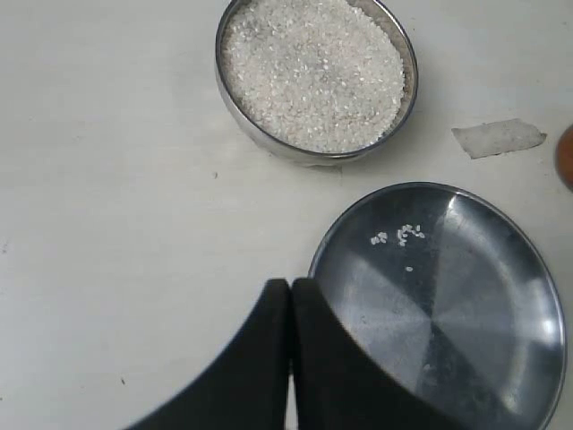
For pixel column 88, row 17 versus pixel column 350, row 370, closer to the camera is pixel column 350, row 370.
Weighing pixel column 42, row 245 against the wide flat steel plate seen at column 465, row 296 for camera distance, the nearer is pixel column 42, row 245.
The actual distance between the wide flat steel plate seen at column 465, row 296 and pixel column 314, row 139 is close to seven inches.
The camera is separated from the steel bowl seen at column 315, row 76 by twelve inches.
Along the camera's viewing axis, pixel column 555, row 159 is fifteen inches out.
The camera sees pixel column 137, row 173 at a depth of twelve inches.
